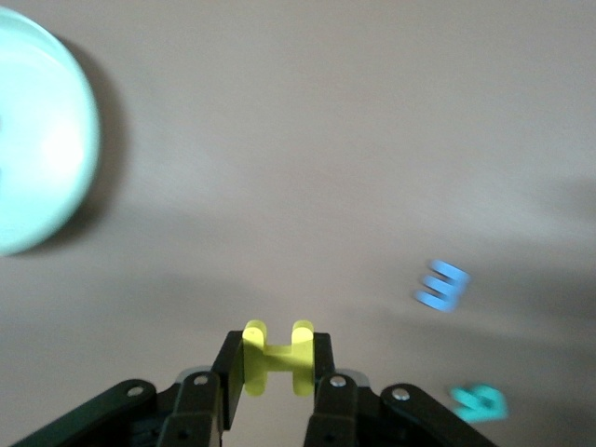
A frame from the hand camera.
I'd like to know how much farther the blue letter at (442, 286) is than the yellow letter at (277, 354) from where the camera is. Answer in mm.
around 142 millimeters
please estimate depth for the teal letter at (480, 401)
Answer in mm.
around 282 millimeters
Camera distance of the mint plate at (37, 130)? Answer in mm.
around 305 millimeters
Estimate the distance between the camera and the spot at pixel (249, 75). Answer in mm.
around 297 millimeters
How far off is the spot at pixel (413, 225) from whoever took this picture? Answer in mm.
around 291 millimeters
